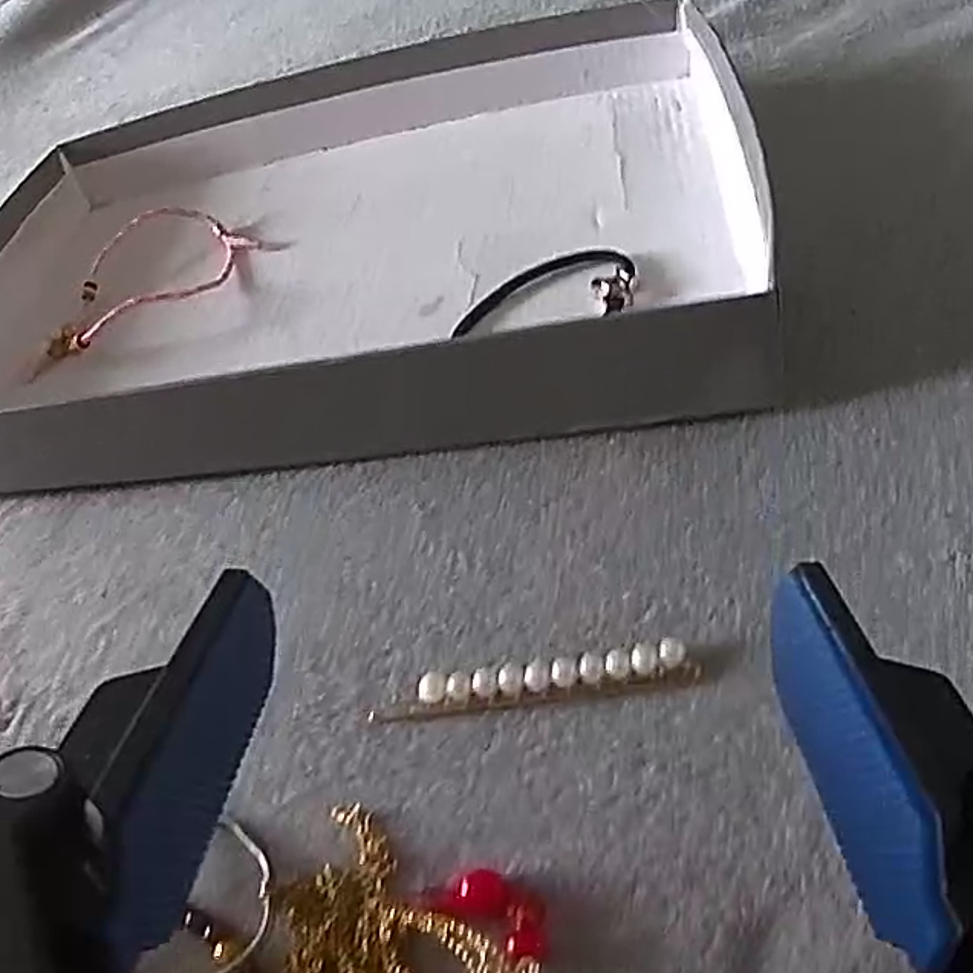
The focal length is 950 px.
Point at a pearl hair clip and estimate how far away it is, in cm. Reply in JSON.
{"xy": [647, 666], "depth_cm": 18.3}
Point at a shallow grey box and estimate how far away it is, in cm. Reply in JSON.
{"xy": [621, 107], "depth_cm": 35.5}
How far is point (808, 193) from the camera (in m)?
0.295
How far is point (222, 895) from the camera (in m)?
0.165
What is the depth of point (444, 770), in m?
0.179
